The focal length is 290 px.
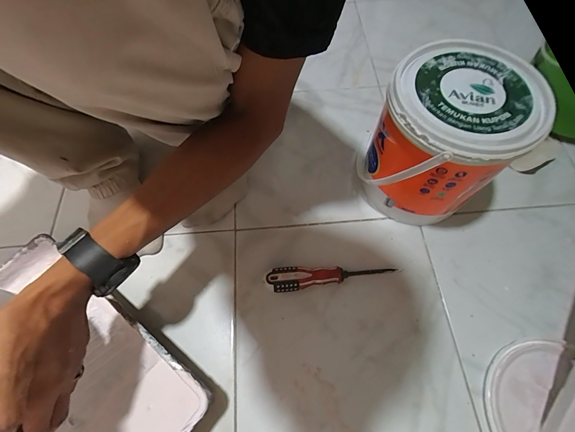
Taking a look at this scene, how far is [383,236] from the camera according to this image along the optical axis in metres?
0.466

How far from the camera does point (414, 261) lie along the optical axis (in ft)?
1.456

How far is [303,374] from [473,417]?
217 millimetres

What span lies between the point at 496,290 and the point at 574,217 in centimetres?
22.6

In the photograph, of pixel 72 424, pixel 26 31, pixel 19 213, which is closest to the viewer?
pixel 26 31

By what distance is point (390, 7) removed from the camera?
0.771 metres

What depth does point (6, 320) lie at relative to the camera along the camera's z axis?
219mm

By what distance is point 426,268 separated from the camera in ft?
1.452

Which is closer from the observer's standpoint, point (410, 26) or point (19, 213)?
point (19, 213)

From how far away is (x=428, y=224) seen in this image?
1.539 ft

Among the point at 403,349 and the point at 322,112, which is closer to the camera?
the point at 403,349

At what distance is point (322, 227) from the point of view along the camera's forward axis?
1.559 feet

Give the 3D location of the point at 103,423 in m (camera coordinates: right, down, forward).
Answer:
(-0.218, 0.245, 0.344)

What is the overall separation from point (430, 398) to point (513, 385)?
0.111 m

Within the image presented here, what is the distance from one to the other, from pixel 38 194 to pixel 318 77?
1.868 feet

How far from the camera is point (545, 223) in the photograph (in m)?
0.489

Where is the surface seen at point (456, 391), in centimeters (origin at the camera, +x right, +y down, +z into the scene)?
(21.8, 22.6, 37.4)

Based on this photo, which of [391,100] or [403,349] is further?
[403,349]

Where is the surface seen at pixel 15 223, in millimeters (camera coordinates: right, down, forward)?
(-461, 12, 492)

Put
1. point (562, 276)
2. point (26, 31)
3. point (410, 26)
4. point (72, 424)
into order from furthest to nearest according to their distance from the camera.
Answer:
point (410, 26) > point (562, 276) > point (72, 424) > point (26, 31)

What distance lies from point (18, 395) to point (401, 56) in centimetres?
79.8

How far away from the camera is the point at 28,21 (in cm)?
11.3

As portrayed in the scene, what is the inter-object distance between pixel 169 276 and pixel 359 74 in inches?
21.50
